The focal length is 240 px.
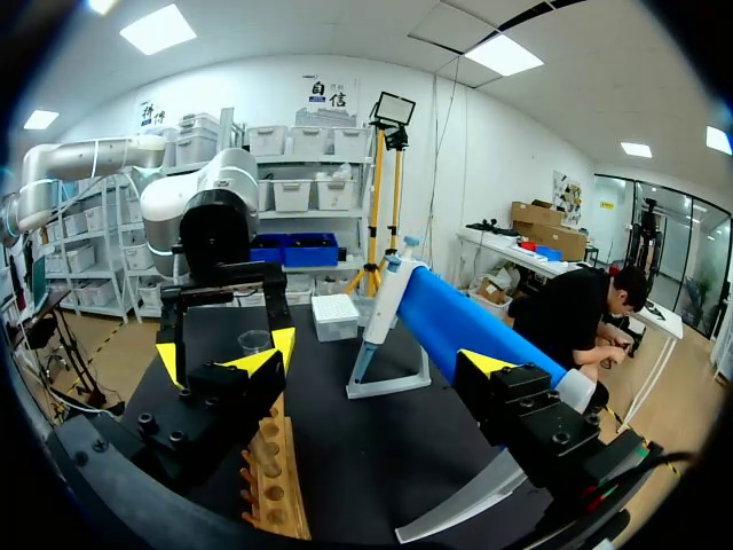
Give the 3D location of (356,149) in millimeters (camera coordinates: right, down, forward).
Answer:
(-111, -902, 1685)

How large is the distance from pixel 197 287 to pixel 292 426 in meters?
0.279

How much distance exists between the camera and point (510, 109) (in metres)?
2.437

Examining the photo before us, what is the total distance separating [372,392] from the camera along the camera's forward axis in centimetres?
40.1

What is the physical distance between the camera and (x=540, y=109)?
2.170m

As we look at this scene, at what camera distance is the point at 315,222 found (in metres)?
2.290

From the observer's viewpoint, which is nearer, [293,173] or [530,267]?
[530,267]

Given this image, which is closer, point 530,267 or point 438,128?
point 530,267

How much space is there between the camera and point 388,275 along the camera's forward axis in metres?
0.281

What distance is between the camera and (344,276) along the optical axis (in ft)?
7.635

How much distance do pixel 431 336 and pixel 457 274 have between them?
9.222ft

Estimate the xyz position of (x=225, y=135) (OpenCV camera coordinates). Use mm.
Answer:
(-1091, -986, 1360)

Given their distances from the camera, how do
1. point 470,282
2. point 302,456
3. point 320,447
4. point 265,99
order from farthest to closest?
1. point 470,282
2. point 265,99
3. point 320,447
4. point 302,456

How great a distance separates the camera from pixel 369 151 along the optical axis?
5.728 feet

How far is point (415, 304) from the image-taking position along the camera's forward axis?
0.887 ft

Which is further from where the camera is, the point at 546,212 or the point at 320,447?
the point at 546,212

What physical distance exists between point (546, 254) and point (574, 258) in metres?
1.483

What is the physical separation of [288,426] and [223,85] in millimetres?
2792

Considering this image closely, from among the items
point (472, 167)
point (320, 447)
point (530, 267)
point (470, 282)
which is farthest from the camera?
point (470, 282)

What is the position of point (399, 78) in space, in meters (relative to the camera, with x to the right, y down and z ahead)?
(0.301, -2.053, 2.015)

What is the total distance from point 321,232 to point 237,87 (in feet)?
5.944

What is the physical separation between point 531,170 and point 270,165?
11.350 ft

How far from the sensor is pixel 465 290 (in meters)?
2.756
